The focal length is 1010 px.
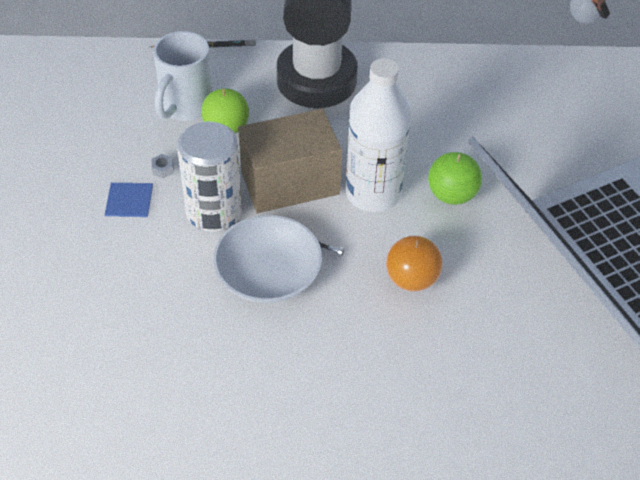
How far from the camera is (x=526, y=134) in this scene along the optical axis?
50.78 inches

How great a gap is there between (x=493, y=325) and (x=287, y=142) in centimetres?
31.3

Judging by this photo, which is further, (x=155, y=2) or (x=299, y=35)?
(x=155, y=2)

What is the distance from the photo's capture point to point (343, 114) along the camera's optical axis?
1307 millimetres

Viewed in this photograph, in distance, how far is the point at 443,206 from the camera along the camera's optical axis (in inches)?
47.68

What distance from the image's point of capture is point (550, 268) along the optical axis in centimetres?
115.5

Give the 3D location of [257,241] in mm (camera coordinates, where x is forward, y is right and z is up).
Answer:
(1162, -72, -2)

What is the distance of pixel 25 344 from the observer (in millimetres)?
1078

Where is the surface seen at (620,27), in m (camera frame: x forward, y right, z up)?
(2.431, 0.724, 0.512)

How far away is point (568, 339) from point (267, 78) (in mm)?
533

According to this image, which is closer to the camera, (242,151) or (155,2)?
(242,151)

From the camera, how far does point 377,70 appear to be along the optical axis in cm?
107.0

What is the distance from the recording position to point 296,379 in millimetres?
1057

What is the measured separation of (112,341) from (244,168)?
0.266 metres

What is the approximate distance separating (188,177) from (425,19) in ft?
4.787

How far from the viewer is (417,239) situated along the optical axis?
1.106 meters

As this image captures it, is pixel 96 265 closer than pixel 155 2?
Yes
